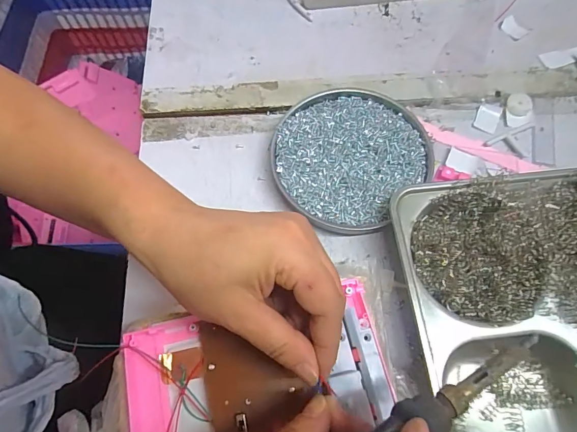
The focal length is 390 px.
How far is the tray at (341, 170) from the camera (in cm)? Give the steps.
Edge pixels: (269, 159), (434, 159)
Physical span ~ 14.5 cm
Apparent span = 434 - 269 = 165 px
Depth = focal length * physical span / apparent span = 390 * 14.5 / 165 = 34.3 cm
